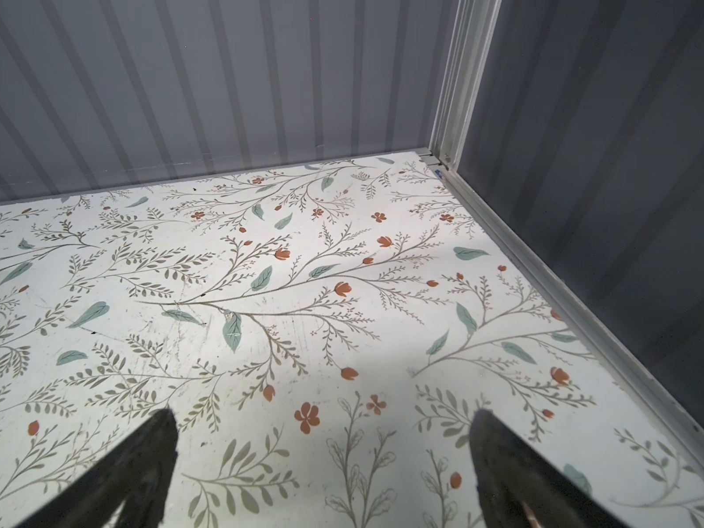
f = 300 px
Query: What's the camera depth reading for the spot at pixel 532,418 in meters? Answer in JSON.
Result: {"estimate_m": 0.201}
Query: Quick one: depth of the spot at pixel 187,133 in meters? Answer in JSON.
Result: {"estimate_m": 0.392}
Query: Is the spot at pixel 185,424 farther from the camera than the spot at pixel 535,232, or is it the other way around? Answer in JSON.
Result: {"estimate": "spot at pixel 535,232"}
Query: Is the spot at pixel 507,190 further away from the camera than the spot at pixel 159,418? Answer in JSON.
Result: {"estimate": true}
Query: Depth estimate for the spot at pixel 663,509, please. (in meters) Answer in JSON.
Result: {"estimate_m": 0.175}
Query: What's the length of the vector from the spot at pixel 507,190 to the spot at pixel 663,509 in meters? Answer in JSON.
Result: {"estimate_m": 0.304}
